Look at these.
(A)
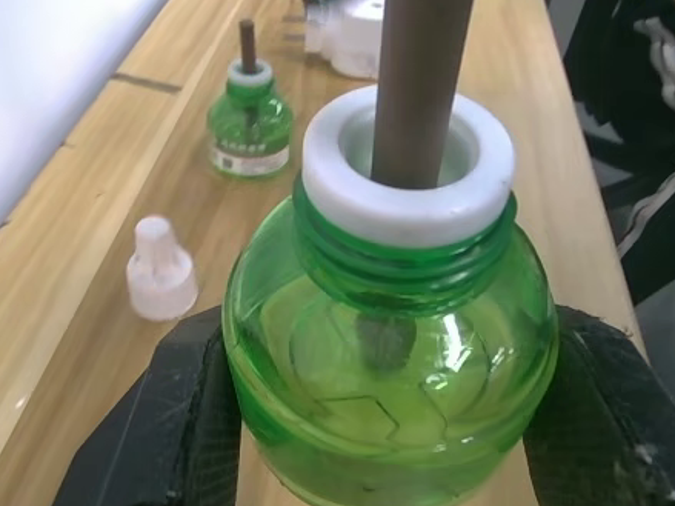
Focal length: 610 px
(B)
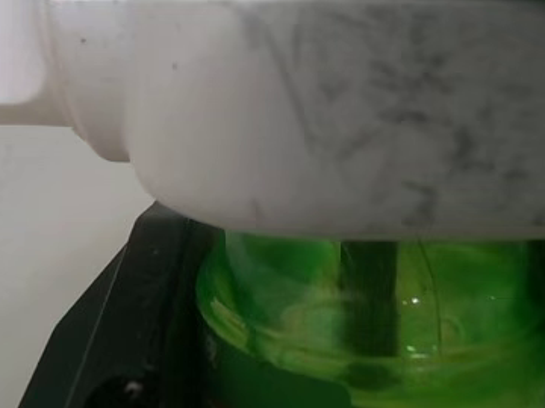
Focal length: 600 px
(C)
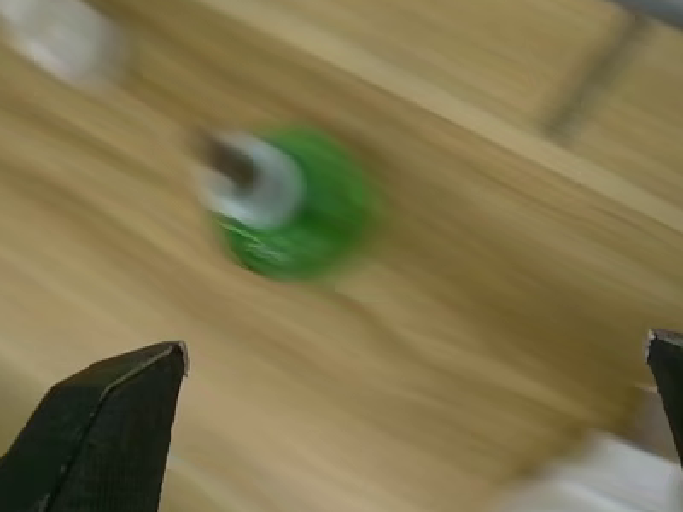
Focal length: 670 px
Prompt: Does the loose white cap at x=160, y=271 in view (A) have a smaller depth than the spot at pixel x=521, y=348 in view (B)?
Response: Nope

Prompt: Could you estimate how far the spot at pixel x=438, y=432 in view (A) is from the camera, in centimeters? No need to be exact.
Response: 7

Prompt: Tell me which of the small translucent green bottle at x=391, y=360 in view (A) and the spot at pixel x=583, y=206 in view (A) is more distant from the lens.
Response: spot at pixel x=583, y=206 in view (A)

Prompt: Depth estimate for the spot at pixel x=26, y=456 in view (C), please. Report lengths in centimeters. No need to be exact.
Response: 7

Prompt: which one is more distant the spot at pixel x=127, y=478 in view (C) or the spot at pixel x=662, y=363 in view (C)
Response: spot at pixel x=662, y=363 in view (C)

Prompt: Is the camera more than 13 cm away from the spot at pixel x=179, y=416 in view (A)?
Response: Nope

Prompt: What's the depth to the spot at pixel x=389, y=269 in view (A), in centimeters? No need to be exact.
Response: 6

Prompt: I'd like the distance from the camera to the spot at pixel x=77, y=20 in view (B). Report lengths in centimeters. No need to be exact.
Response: 6

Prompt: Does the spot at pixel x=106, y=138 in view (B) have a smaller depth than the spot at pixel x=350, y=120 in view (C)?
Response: Yep

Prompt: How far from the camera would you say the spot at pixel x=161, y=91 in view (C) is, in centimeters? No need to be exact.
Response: 27

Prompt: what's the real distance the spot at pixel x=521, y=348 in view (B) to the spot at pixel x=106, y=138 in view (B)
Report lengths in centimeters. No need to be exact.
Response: 5

